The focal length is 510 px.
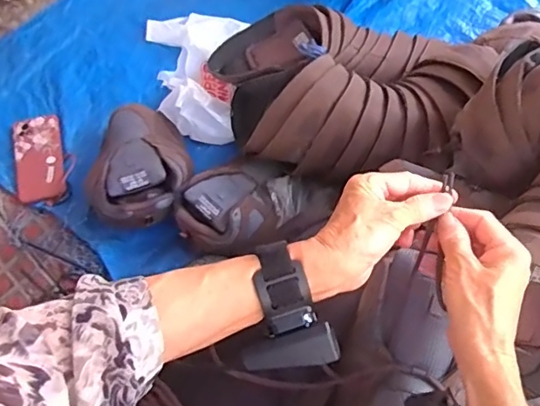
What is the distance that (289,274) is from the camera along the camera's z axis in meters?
0.350

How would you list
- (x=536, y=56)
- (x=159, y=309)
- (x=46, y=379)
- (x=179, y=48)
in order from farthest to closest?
(x=179, y=48) > (x=536, y=56) > (x=159, y=309) > (x=46, y=379)

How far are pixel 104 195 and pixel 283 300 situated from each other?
0.530 m

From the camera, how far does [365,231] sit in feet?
1.184

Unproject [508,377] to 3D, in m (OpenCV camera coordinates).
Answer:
(0.153, 0.112, 0.316)

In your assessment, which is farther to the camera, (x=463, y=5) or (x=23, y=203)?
(x=463, y=5)

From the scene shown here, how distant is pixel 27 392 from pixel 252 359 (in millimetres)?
145

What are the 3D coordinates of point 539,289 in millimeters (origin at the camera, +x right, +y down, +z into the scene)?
(292, 93, 531)

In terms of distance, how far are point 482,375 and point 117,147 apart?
68.4 centimetres

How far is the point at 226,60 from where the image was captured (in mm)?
935

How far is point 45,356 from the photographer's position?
0.303m

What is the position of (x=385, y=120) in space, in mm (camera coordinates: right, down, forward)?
(171, -120, 742)

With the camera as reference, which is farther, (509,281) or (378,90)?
(378,90)

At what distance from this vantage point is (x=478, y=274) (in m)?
0.342

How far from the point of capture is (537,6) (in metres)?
1.064

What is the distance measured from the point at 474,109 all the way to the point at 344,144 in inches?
8.42

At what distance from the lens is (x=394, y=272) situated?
443 mm

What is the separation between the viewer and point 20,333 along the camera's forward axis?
0.304m

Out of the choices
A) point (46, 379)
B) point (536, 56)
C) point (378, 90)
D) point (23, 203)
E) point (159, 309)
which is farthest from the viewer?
point (23, 203)

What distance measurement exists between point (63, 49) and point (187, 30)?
25.8 cm

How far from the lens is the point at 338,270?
1.172 feet

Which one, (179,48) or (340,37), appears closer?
(340,37)
